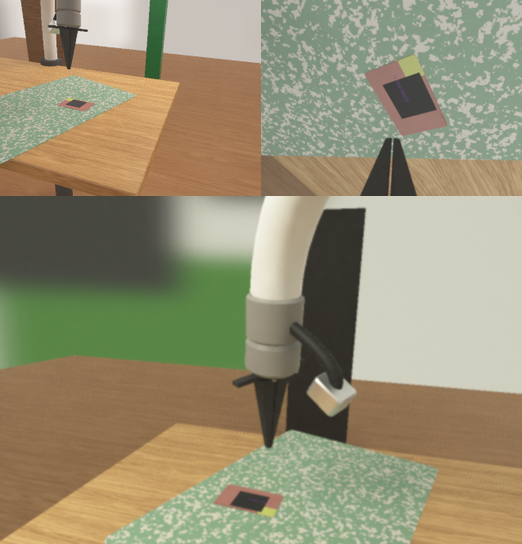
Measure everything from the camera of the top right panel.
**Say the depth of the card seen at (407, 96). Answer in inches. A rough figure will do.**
8 in

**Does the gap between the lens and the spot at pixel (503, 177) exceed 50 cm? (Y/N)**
N

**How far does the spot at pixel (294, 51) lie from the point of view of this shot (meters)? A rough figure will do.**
0.21 m

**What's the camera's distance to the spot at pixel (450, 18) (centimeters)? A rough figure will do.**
16 cm

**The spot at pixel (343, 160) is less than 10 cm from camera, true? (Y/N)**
N

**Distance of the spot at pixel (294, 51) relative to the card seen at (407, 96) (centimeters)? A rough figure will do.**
12 cm

